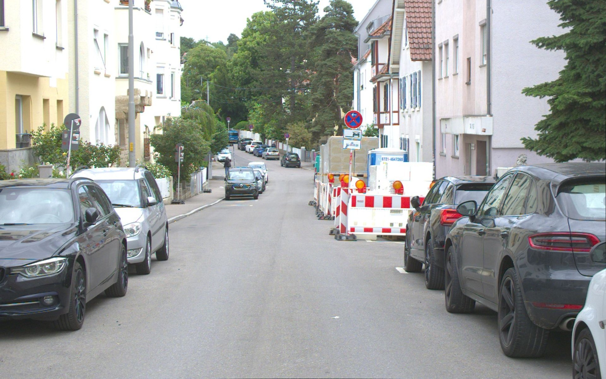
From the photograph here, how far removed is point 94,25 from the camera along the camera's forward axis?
41.6 metres

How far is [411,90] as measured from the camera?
5524 centimetres

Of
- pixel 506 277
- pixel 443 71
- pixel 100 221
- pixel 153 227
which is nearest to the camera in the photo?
pixel 506 277

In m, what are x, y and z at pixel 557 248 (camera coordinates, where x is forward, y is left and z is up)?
(8.35, -1.98, -0.48)

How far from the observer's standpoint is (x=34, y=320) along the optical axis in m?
9.63

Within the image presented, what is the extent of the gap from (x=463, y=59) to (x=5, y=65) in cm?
1590

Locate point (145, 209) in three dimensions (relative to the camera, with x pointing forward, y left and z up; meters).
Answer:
(16.20, 2.32, -0.36)

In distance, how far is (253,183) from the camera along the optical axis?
59.5 m

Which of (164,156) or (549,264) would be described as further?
(164,156)

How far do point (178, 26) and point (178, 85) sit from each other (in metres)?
3.31

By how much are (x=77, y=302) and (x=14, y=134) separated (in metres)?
20.8

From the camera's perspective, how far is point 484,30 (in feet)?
109

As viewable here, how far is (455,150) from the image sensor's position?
1542 inches

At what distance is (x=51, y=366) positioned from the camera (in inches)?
337

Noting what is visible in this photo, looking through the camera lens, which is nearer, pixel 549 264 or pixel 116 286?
pixel 549 264

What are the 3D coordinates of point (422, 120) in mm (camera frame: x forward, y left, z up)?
(50081, -5633, 2981)

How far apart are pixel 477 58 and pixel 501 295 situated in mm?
25700

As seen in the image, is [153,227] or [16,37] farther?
[16,37]

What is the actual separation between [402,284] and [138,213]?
4049 millimetres

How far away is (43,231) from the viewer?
10561 mm

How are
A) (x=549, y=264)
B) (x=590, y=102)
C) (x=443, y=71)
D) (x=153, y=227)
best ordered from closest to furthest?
(x=549, y=264), (x=153, y=227), (x=590, y=102), (x=443, y=71)

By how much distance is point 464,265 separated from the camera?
11407 mm

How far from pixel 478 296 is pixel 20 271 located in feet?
14.3
